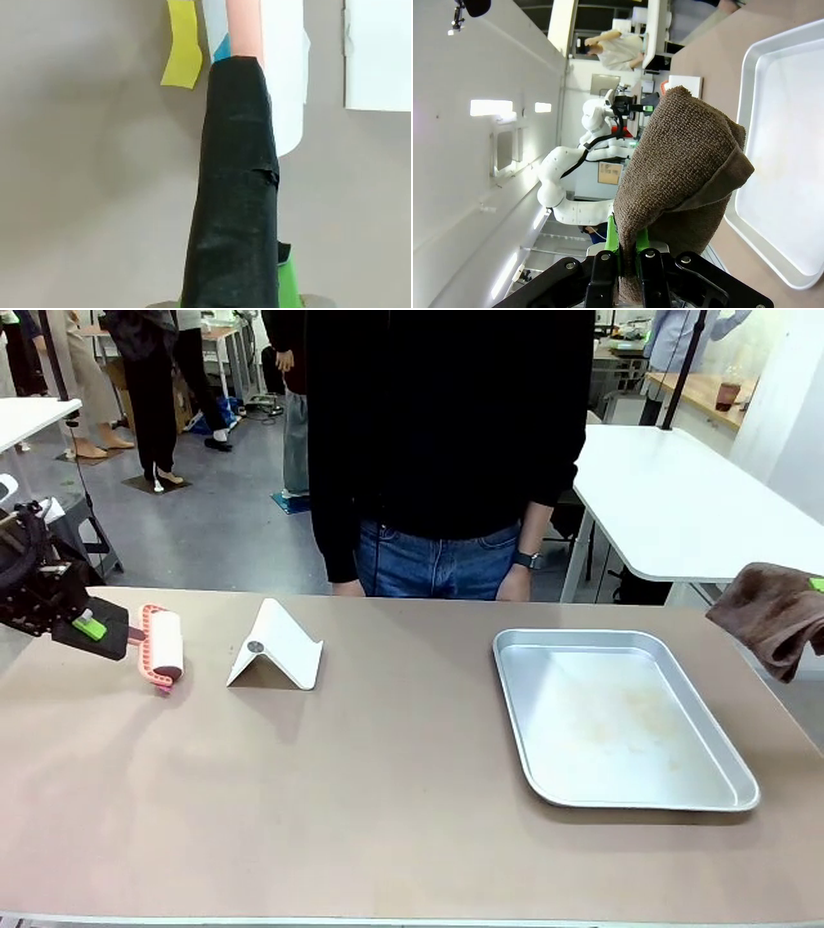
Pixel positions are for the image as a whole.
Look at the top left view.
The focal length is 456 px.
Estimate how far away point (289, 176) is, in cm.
29.5
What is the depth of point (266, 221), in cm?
10.8
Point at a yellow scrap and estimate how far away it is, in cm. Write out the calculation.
Pixel: (182, 43)
Opposite edges: (181, 86), (187, 0)
Size in pixels = √((187 - 181)² + (86 - 0)²) = 86 px
Real size ≈ 4.6 cm
Depth = focal length · real size / size in pixels = 456 · 4.6 / 86 = 24.4 cm
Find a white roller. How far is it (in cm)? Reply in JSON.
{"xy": [282, 34], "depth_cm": 18.1}
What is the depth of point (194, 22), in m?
0.235
